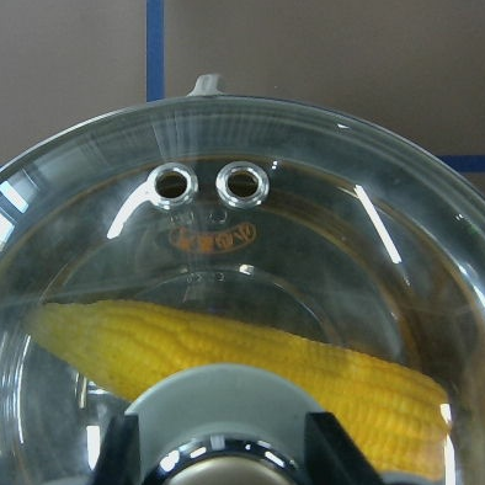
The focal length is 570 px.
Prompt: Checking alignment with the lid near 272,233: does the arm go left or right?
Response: Right.

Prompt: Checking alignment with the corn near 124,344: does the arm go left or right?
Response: Left.

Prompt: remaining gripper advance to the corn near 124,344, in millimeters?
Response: 74 millimeters from the fingertips.

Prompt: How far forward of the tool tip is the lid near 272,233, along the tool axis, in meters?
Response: Around 0.094 meters to go.

